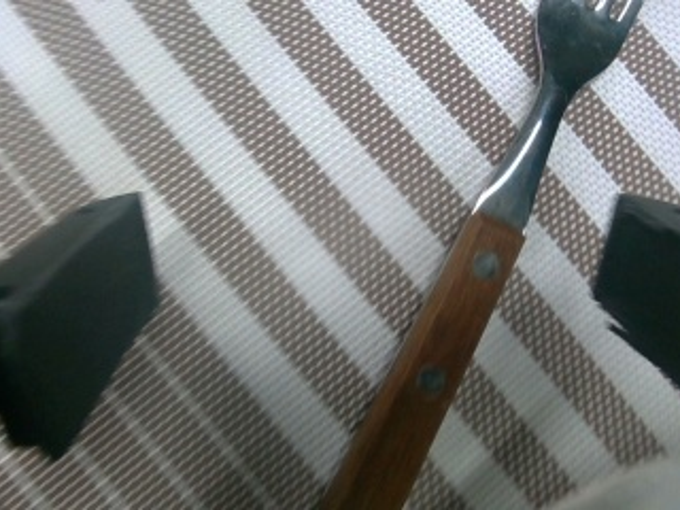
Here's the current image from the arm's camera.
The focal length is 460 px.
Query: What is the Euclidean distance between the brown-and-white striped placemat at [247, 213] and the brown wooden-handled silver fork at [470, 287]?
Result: 5.4 centimeters
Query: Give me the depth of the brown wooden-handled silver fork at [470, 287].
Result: 10.1 centimeters
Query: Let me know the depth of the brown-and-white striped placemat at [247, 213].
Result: 11.0 centimeters
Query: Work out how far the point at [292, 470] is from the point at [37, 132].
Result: 9.9 centimeters
